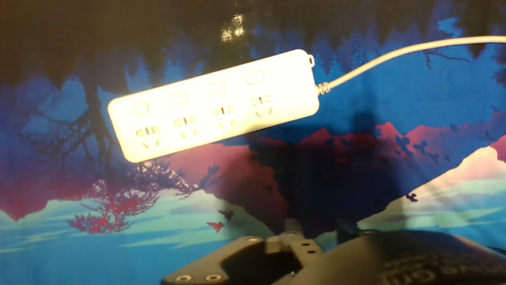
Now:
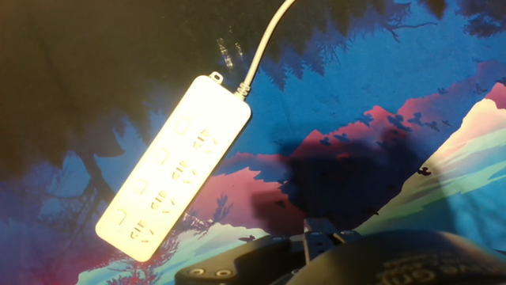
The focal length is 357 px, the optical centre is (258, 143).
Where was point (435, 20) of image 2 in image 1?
[470, 58]
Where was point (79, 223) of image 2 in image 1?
[63, 150]
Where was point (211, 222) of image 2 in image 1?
[196, 187]
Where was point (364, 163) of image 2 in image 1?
[360, 174]
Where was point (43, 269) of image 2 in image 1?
[13, 186]
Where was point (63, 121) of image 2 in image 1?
[76, 42]
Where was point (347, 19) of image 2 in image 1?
[389, 30]
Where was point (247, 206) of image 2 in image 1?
[235, 182]
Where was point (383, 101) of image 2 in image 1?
[397, 120]
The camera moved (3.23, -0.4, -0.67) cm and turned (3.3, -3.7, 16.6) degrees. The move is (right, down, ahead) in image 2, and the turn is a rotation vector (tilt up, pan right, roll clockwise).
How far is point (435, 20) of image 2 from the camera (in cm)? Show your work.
Match in image 1: (470, 58)
Lens distortion: small
Corrected for the turn = (470, 58) rotated by (-3.3, 3.7, -16.6) degrees = (467, 15)
Disparity in x = 467 - 435 = 32 px
Pixels from centre = 467 - 258 = 209 px
Depth = (focal length * move right - pixels from centre * move ahead) / disparity = (357 * 3.23 - 209 * (-0.67)) / 32 = (1153.11 - (-140.03)) / 32 = 1293.14 / 32 = 40.4 cm
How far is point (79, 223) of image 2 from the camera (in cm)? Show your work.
Match in image 1: (63, 150)
Lens distortion: small
Corrected for the turn = (63, 150) rotated by (-3.3, 3.7, -16.6) degrees = (103, 221)
Disparity in x = 103 - 79 = 24 px
Pixels from centre = 103 - 258 = -155 px
Depth = (focal length * move right - pixels from centre * move ahead) / disparity = (357 * 3.23 - (-155) * (-0.67)) / 24 = (1153.11 - 103.85) / 24 = 1049.26 / 24 = 43.7 cm
